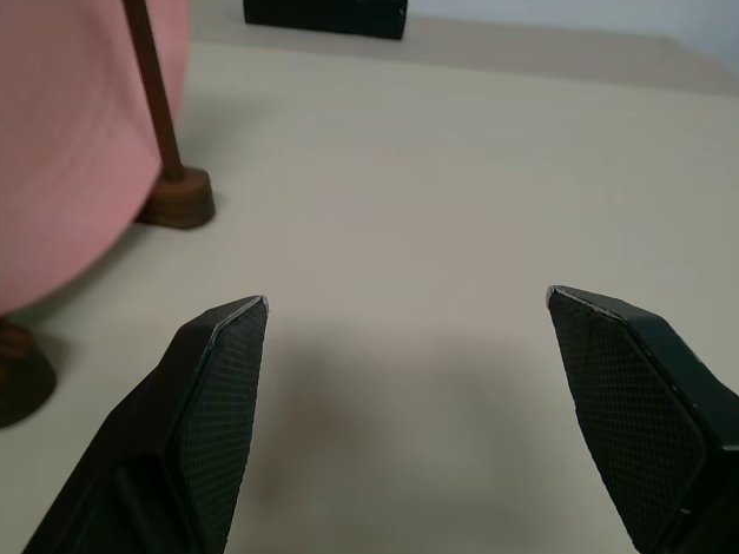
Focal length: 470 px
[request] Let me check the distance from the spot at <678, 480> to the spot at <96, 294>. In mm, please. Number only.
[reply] 177
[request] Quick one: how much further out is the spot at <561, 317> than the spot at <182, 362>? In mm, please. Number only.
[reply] 28
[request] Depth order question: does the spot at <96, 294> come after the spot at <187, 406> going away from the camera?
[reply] yes
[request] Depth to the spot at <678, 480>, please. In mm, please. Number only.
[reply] 62
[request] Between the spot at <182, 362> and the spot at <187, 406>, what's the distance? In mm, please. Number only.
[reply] 8
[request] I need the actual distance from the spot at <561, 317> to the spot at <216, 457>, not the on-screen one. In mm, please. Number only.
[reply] 71
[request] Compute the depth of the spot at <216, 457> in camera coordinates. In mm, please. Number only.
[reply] 69
